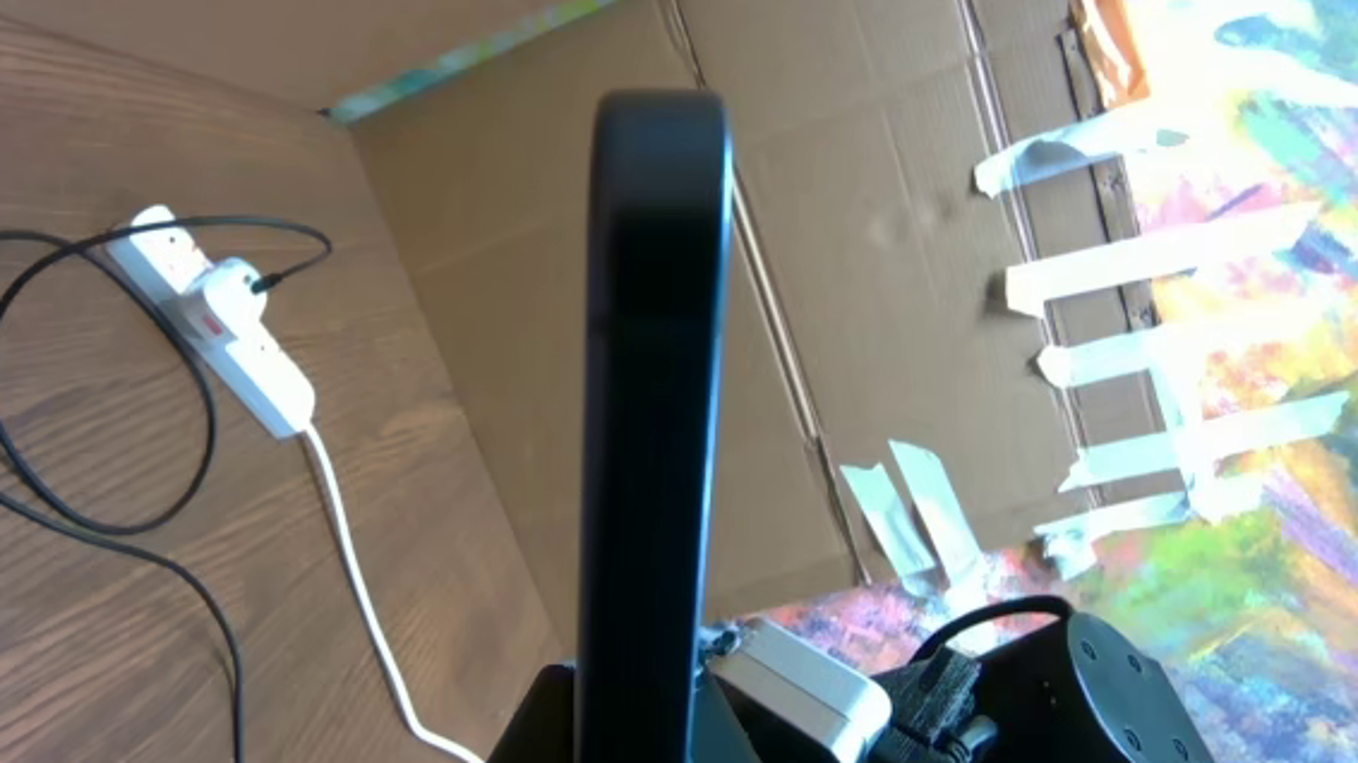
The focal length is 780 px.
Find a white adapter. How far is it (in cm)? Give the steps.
Location: (197, 291)
Edges: (148, 231), (313, 402)
Apparent size = sqrt((313 - 148)^2 + (402 - 231)^2) = 238 px
True size: about 18.7 cm
Depth = focal length * true size / apparent size = 780 * 18.7 / 238 = 61.3 cm
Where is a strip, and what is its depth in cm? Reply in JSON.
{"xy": [1248, 233], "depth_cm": 89.3}
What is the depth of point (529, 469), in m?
1.097
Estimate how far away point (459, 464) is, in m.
1.012
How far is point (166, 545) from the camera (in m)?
0.518
